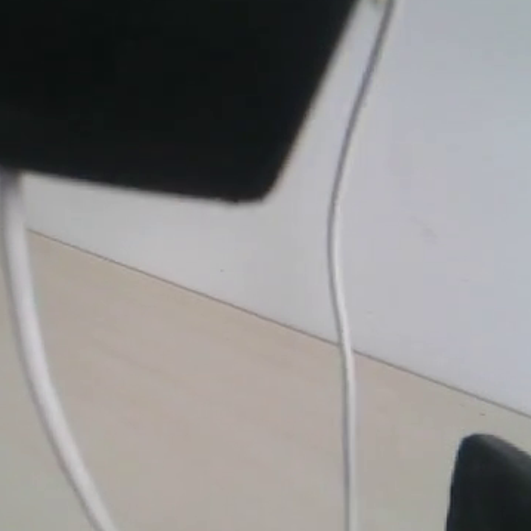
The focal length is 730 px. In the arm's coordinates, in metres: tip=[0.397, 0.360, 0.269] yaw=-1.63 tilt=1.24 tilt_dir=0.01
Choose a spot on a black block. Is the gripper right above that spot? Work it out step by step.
Black block: pixel (11, 58)
Spot straight below the gripper: below the image
Gap right in the image ≈ -0.001 m
Gap up in the image ≈ -0.015 m (measured parallel to the ground, though from here the point appears above the landing spot)
Image right, in the arm's axes = (cos(yaw), sin(yaw)) = (cos(-1.63), sin(-1.63)) = (-0.059, -0.998)
Image up, in the arm's axes = (-sin(yaw), cos(yaw)) = (0.998, -0.059)
Move = gap right × image right + gap up × image up = -0.001 × (-0.059, -0.998) + (-0.015) × (0.998, -0.059) = (-0.015, 0.002) m
New position = tip + move = (0.397, 0.360) + (-0.015, 0.002) = (0.382, 0.362) m
Length of the move = √((-0.015)² + 0.002²) = 0.015 m
Lined up (within 0.02 m)? 0.015 < 0.02, so yes
